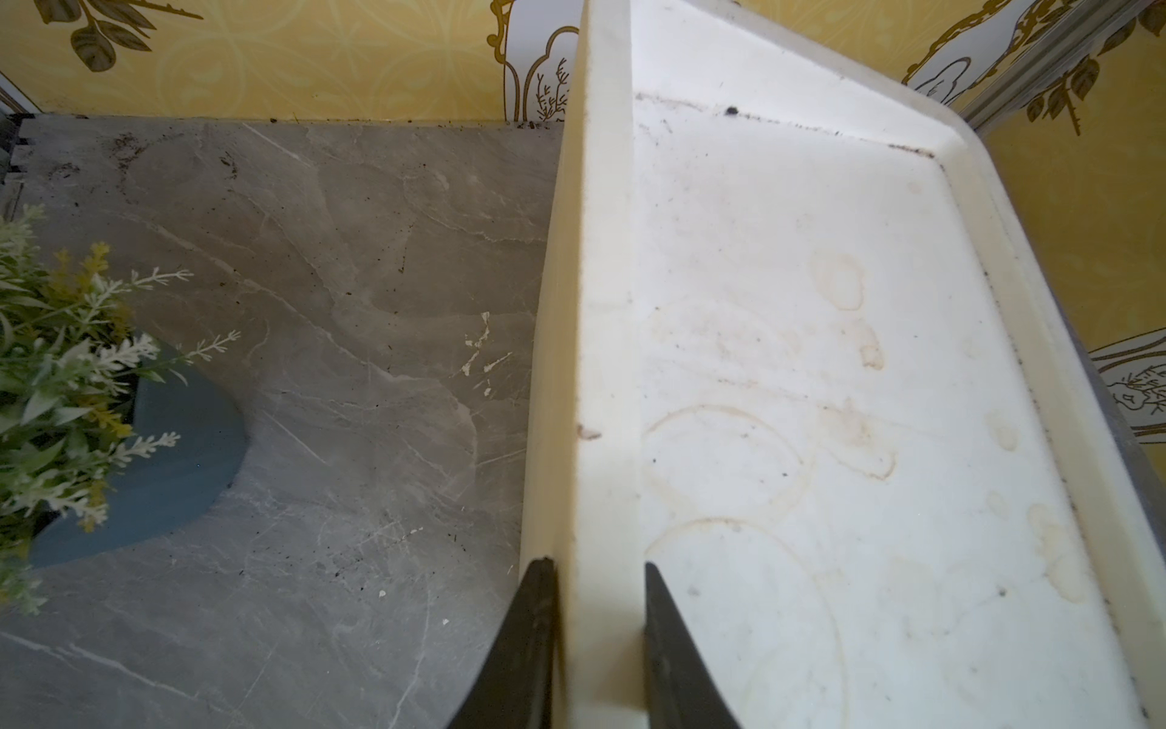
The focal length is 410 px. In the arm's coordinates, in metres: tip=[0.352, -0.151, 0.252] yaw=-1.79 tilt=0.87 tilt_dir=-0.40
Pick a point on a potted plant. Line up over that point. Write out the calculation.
Potted plant: pixel (99, 487)
Spot straight below the gripper: (583, 585)
Offset right in the image ≈ -0.190 m
Offset up in the image ≈ 0.027 m
Image right, in the arm's axes = (cos(yaw), sin(yaw)) = (cos(-1.79), sin(-1.79)) = (-0.217, -0.976)
Image up, in the arm's axes = (-sin(yaw), cos(yaw)) = (0.976, -0.217)
Move = offset right × image right + offset up × image up = -0.190 × (-0.217, -0.976) + 0.027 × (0.976, -0.217) = (0.068, 0.180) m
Target = tip + move = (0.352, -0.151) + (0.068, 0.180) = (0.420, 0.029) m
Length of the move = √(0.068² + 0.180²) = 0.192 m
Lined up before moving (within 0.02 m)? 0.192 ≥ 0.02, so no
